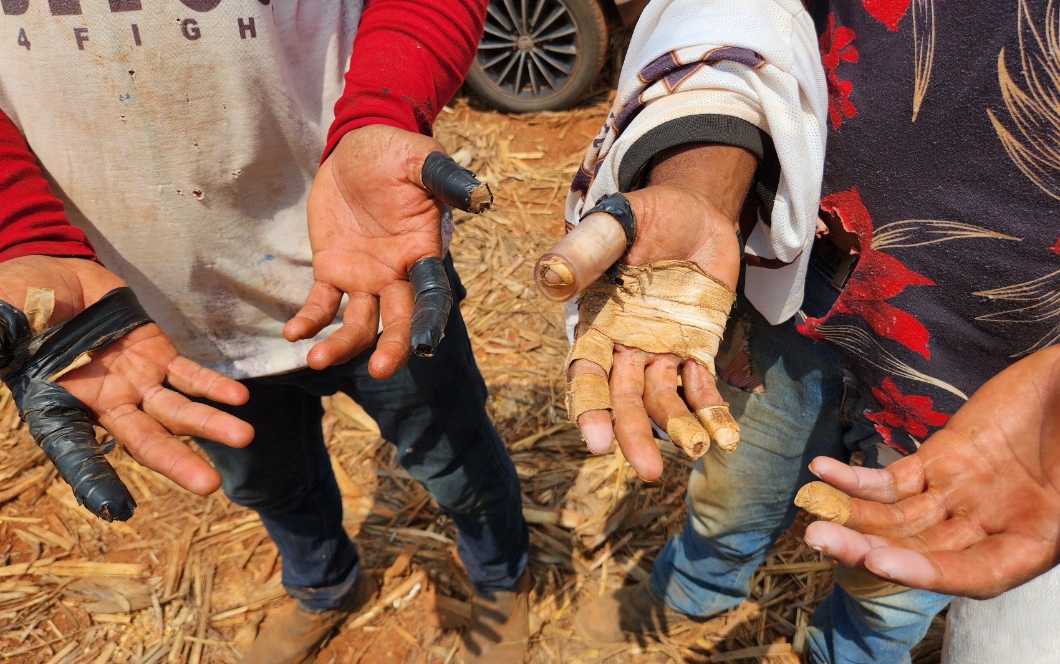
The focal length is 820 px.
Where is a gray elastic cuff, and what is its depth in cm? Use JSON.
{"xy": [707, 134], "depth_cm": 68.7}
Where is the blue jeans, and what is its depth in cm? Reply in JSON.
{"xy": [422, 444], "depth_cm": 89.1}
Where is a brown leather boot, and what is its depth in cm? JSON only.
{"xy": [625, 616], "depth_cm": 116.3}
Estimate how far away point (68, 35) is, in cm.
66.4
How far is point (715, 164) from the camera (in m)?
0.691
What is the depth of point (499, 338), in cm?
162.5
